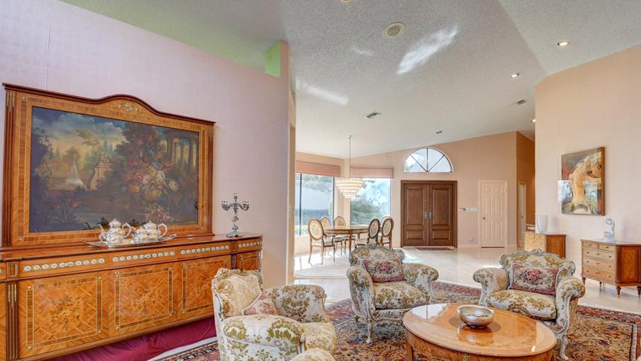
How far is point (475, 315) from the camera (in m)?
2.33
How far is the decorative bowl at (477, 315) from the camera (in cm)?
238.4
